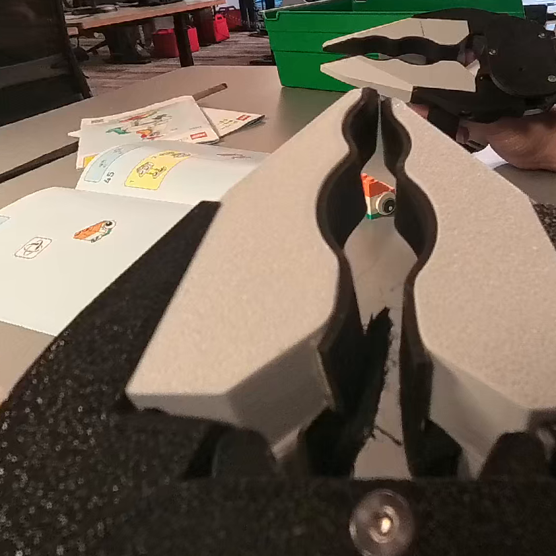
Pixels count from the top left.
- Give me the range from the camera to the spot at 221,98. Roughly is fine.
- 685 mm
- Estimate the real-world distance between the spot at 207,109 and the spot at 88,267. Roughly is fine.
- 355 mm
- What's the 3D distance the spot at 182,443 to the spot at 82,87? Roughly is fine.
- 2544 mm
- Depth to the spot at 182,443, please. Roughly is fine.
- 69 mm
